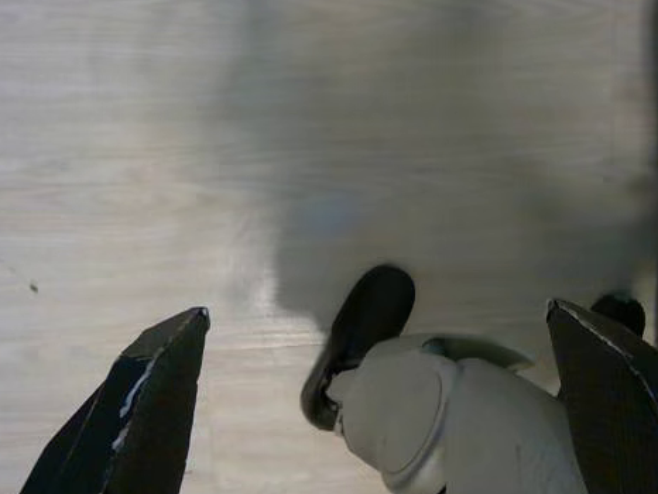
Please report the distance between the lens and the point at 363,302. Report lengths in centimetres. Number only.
59.4
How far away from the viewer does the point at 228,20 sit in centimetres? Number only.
60.8
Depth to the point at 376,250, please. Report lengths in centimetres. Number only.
63.7
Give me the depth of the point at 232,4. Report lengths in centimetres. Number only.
60.7
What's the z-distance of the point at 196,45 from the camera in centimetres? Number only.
60.8
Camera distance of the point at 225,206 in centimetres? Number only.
62.0
